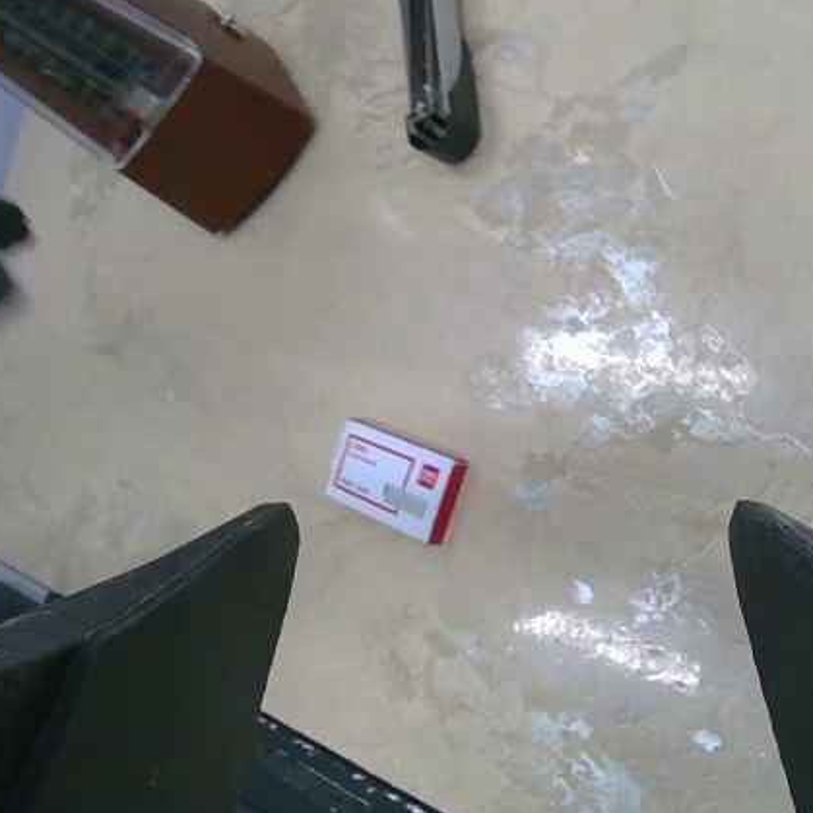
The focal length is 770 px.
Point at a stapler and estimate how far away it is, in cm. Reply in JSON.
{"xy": [433, 49], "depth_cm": 35.3}
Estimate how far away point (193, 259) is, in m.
0.47
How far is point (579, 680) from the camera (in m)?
0.30
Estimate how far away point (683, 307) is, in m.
0.30
